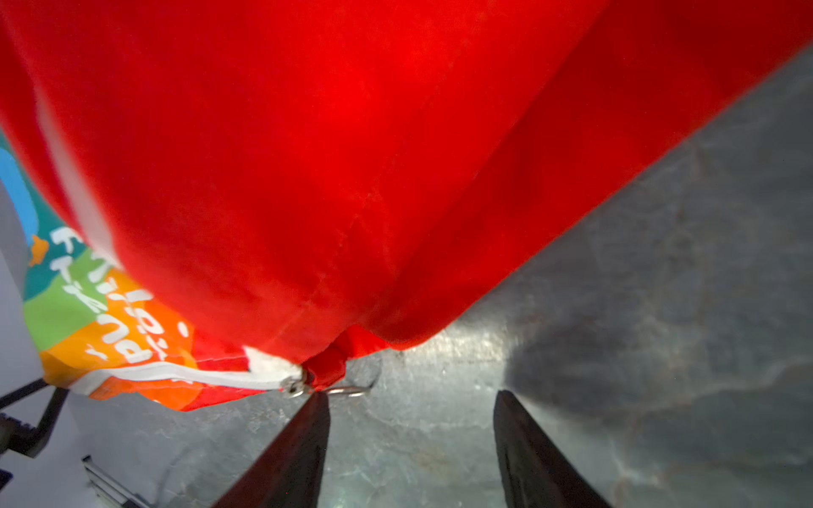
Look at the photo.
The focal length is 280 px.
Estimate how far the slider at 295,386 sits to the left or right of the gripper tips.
0.045m left to line up with the slider at 295,386.
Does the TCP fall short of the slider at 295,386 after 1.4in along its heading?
No
